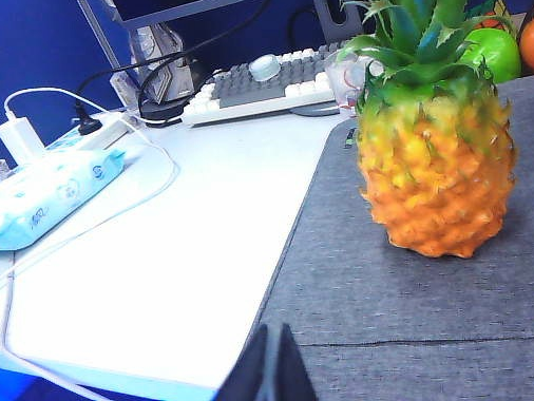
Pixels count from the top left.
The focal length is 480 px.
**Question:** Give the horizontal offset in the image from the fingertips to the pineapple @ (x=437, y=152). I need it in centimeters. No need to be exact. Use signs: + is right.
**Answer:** 7

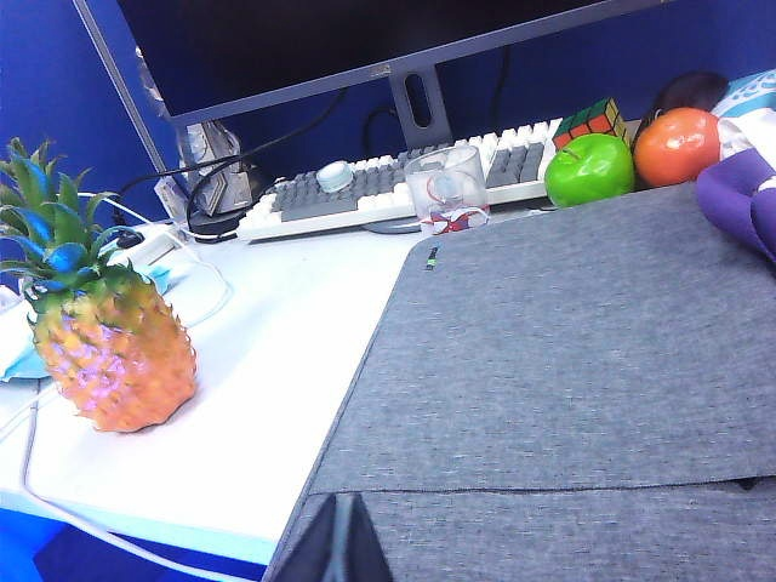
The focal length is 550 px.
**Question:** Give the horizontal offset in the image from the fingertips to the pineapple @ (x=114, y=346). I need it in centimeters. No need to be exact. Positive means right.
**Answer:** -20

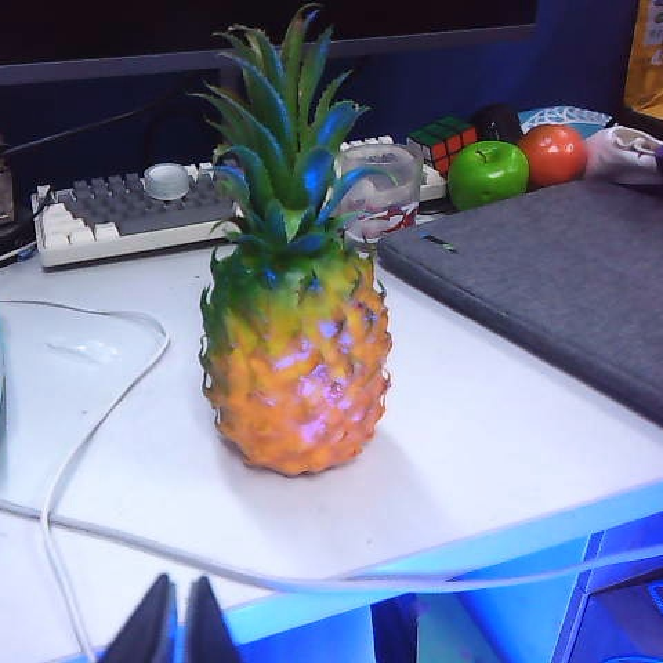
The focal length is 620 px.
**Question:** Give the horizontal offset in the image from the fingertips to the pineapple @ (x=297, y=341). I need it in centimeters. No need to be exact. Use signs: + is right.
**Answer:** 3

